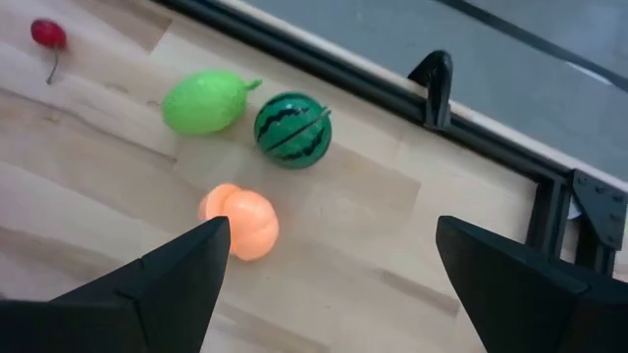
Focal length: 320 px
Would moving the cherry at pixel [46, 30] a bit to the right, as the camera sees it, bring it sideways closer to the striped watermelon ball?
Yes
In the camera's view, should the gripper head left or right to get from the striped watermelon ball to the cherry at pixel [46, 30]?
Left
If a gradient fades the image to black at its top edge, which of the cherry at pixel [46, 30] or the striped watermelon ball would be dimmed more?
The cherry
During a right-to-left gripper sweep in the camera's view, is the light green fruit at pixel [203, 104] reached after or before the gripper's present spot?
After
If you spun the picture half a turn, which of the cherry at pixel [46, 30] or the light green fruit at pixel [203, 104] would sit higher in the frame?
The light green fruit
